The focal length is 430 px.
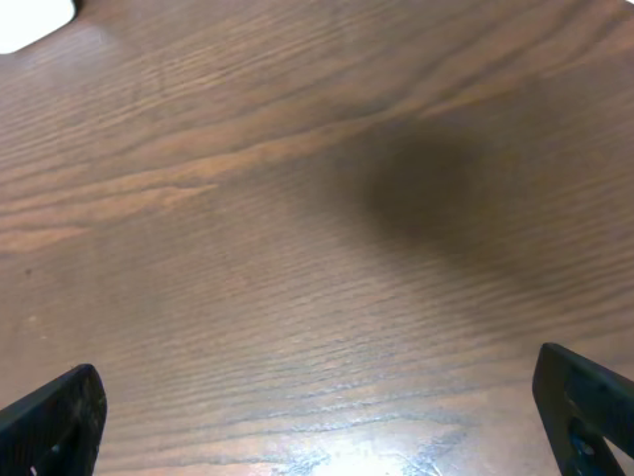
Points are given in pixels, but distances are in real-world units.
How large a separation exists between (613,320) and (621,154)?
3.63 inches

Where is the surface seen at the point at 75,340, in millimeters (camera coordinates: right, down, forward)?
(-169, 72, 294)

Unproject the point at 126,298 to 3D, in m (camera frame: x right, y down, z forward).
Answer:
(-0.132, 0.041, 0.292)

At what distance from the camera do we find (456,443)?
230 millimetres

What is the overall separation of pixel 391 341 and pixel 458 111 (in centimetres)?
14.6

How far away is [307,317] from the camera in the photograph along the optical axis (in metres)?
0.261

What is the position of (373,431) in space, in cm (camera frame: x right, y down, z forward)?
(3.1, 10.8, 24.0)

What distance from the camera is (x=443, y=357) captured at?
24.0cm

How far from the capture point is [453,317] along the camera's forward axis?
24.3 cm

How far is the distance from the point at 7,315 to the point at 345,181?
0.879 ft

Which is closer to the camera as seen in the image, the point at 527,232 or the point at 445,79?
the point at 527,232

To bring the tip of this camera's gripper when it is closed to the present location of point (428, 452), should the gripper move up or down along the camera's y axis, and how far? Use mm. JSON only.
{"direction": "down", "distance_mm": 81}

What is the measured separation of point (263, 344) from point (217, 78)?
0.192m

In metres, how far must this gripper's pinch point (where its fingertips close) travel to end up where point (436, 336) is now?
0.165

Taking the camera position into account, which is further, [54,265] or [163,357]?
[54,265]

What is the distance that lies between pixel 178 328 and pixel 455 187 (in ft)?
0.642

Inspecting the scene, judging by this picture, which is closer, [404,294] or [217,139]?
[404,294]

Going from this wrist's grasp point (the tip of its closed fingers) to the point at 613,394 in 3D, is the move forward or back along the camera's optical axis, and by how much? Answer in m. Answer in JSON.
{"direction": "back", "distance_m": 0.022}

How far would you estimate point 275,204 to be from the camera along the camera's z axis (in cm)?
28.1

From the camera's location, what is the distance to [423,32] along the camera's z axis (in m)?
0.282

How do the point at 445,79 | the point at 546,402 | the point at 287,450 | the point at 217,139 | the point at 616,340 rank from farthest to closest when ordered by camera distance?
the point at 217,139 > the point at 445,79 > the point at 287,450 > the point at 616,340 > the point at 546,402

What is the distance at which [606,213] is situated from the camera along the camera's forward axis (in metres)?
0.236

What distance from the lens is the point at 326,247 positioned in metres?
0.267

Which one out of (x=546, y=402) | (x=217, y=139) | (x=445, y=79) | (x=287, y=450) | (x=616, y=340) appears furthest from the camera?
(x=217, y=139)

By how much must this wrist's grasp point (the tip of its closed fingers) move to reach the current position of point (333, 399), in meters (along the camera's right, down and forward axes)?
(0.012, 0.059, 0.153)

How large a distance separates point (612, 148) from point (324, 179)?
0.165 meters

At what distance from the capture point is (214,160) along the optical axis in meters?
0.298
